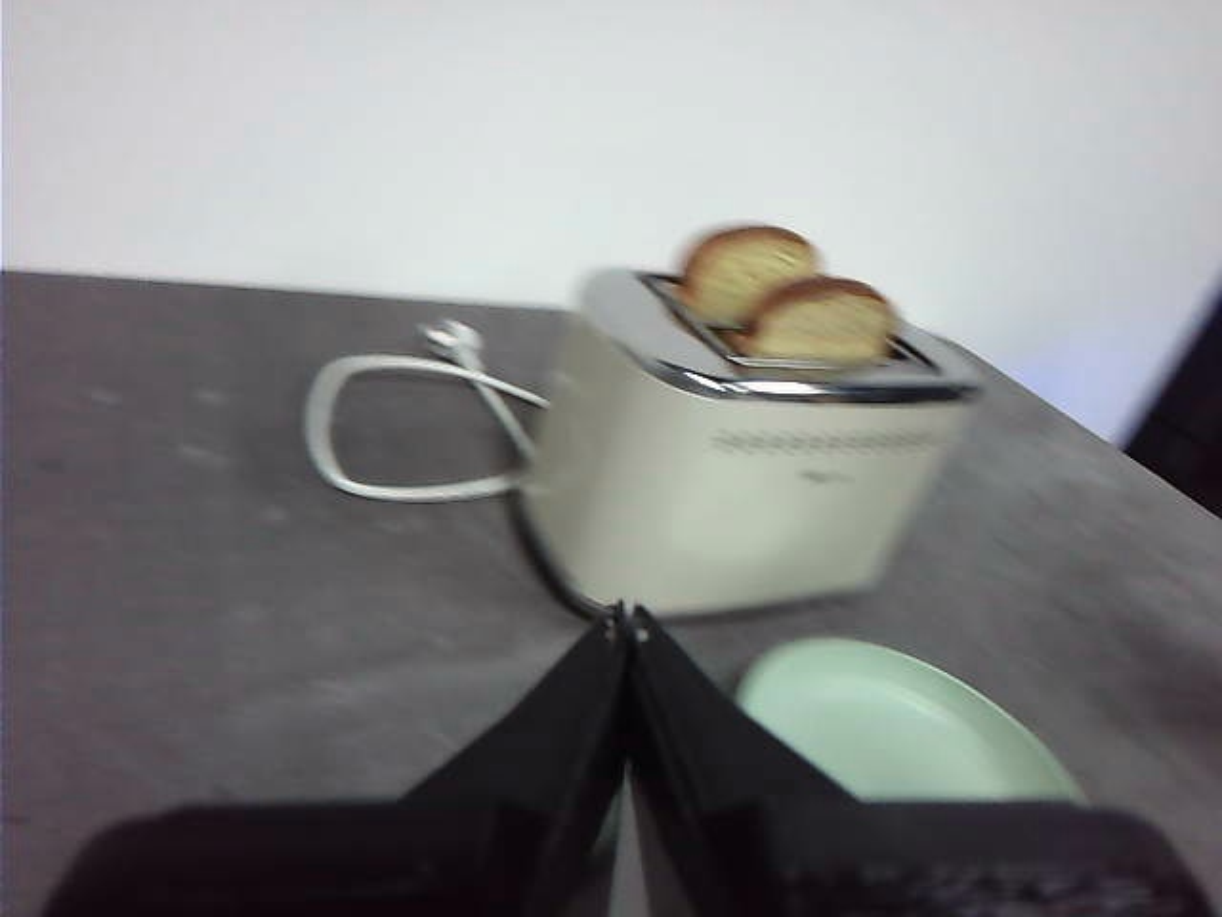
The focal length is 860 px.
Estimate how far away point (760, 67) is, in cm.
88.5
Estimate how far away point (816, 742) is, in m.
0.483
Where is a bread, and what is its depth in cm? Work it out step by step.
Position in the image: (736, 266)
Edge pixels: (688, 303), (793, 233)
Span in pixels = √((793 - 688)² + (303 - 233)²) = 126 px
Physical span ≈ 8.1 cm
Depth = focal length × physical span / span in pixels = 860 × 8.1 / 126 = 55.3 cm
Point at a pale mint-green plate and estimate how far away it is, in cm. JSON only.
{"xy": [892, 726], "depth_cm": 50.9}
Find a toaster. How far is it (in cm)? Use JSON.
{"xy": [701, 478], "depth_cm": 45.8}
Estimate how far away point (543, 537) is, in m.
0.538
